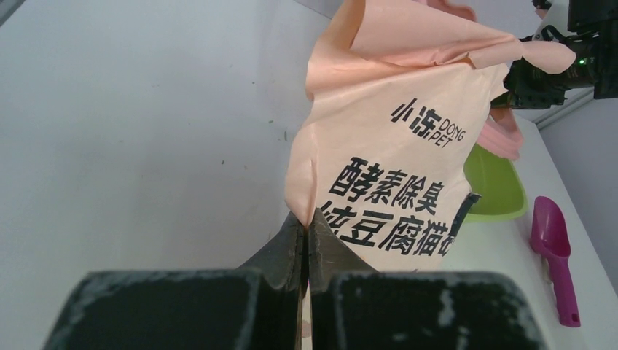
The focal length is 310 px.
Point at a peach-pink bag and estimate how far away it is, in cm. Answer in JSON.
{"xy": [406, 71], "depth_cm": 13.0}
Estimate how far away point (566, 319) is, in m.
0.517
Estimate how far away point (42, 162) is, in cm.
29.2
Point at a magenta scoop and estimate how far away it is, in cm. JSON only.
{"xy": [550, 244], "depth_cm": 57.3}
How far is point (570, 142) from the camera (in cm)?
85.2
